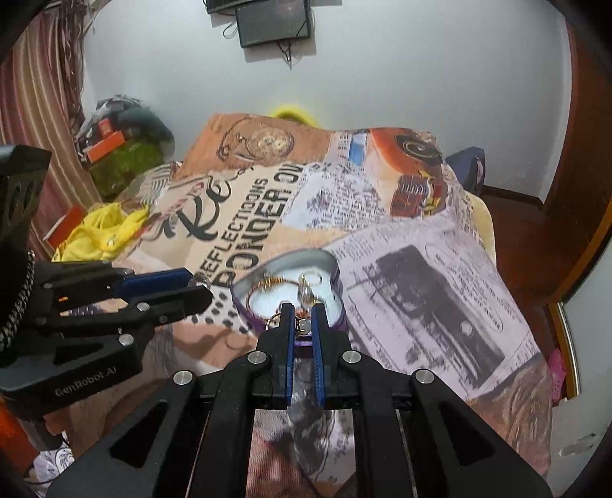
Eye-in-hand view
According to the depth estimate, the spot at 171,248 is 28.9 cm from the camera.
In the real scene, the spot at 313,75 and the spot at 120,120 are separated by 126.6 cm, point to point.
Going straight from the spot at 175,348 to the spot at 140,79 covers 193.3 cm.
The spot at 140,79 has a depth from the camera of 107.2 cm.
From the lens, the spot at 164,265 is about 25.7 cm away.
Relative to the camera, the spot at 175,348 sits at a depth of 18.4 cm.
